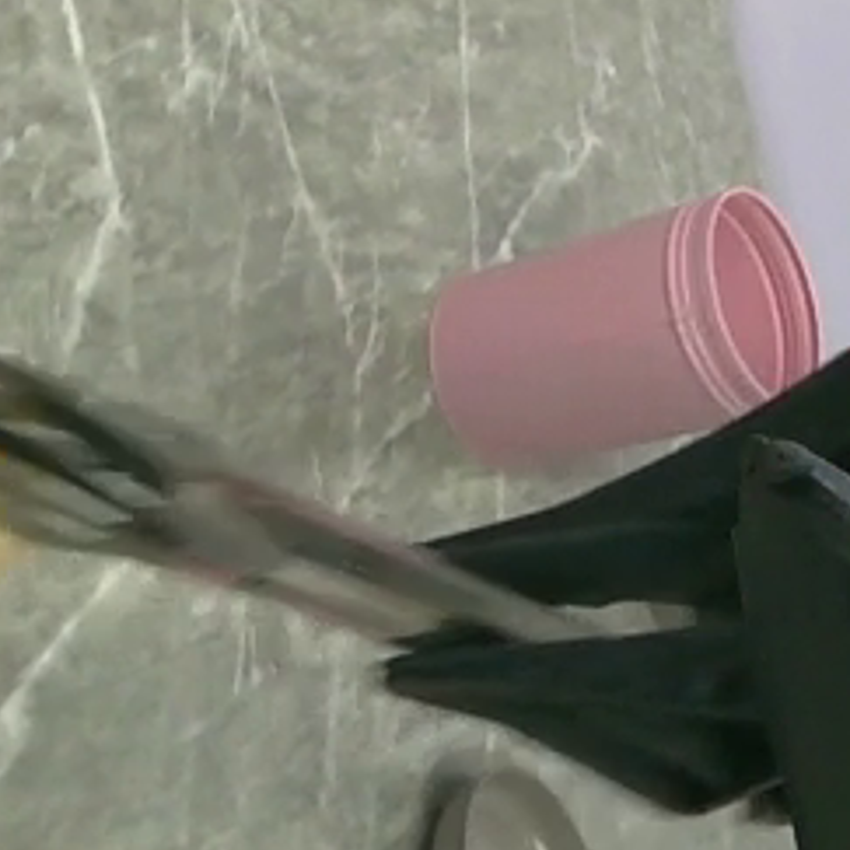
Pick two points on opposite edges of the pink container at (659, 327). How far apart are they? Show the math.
Physical size ≈ 18.8 cm
Edge pixels: (437, 400), (810, 280)
Size in pixels = √((810 − 437)² + (400 − 280)²) = 392 px
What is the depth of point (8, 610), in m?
0.462
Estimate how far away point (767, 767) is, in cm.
25.9
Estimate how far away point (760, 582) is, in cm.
13.9
